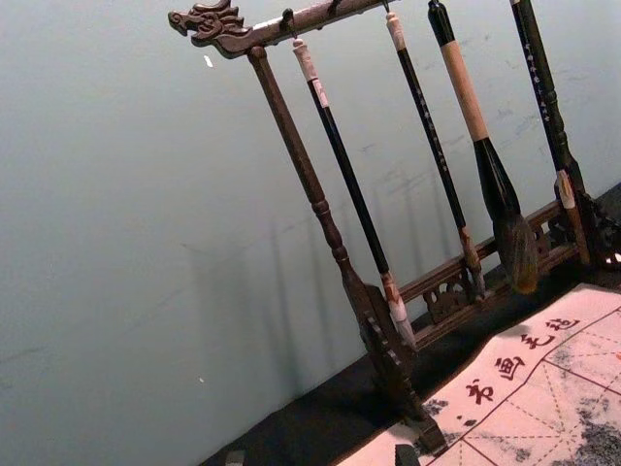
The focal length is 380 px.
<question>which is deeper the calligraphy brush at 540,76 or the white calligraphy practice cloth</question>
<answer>calligraphy brush</answer>
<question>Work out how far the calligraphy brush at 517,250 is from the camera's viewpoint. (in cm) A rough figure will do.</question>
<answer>26</answer>
